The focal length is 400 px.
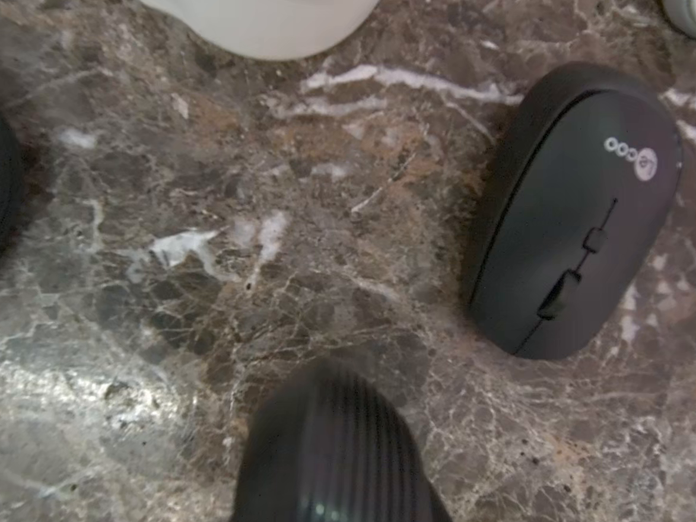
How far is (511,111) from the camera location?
0.506ft

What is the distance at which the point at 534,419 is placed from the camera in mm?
163

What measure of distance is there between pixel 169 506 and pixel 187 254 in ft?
0.265

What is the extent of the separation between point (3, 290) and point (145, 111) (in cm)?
6.7

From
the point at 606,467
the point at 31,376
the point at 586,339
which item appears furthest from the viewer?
the point at 606,467

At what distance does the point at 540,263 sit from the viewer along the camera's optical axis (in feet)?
0.434

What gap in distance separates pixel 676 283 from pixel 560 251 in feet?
0.280

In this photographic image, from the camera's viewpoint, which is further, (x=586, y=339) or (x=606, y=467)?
(x=606, y=467)

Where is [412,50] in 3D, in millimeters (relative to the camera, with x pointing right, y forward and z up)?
(22, 144, 68)

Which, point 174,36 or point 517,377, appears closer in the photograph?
point 174,36

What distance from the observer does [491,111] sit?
15.2 centimetres

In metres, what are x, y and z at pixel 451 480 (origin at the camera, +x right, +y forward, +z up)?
(0.040, 0.155, -0.081)

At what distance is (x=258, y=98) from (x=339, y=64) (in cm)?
3.0

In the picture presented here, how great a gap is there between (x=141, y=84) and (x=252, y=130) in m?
0.036

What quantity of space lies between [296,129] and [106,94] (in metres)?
0.059

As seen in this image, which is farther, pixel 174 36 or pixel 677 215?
pixel 677 215

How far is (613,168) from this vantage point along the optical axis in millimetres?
129

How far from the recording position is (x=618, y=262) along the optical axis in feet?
0.446

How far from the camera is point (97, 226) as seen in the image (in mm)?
122

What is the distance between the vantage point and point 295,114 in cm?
13.5

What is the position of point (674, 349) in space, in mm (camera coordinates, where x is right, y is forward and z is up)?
(141, 178, -36)

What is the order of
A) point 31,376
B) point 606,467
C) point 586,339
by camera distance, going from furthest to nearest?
point 606,467 > point 586,339 > point 31,376

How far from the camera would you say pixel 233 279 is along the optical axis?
132mm
